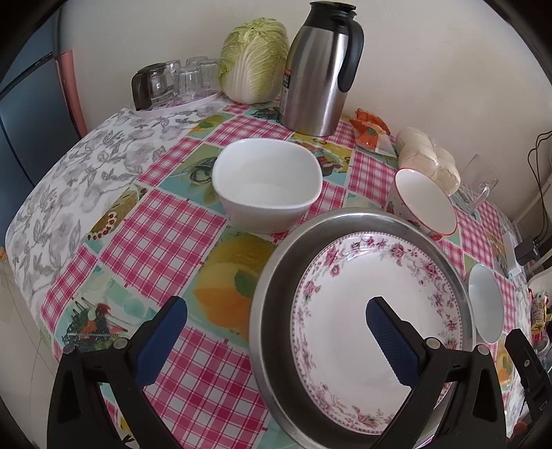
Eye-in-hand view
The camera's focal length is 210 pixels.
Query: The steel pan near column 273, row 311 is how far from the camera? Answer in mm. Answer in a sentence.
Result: In this image, the depth of the steel pan near column 273, row 311 is roughly 133 mm.
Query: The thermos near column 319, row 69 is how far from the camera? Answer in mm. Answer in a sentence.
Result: In this image, the depth of the thermos near column 319, row 69 is roughly 258 mm.
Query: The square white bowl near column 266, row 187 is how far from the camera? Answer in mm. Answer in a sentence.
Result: In this image, the depth of the square white bowl near column 266, row 187 is roughly 268 mm.
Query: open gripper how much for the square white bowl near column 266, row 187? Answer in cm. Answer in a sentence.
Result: The span of the square white bowl near column 266, row 187 from edge to edge is 10.3 cm.
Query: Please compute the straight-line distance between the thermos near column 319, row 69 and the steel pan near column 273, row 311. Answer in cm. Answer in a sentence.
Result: The distance separating the thermos near column 319, row 69 and the steel pan near column 273, row 311 is roughly 35.1 cm.
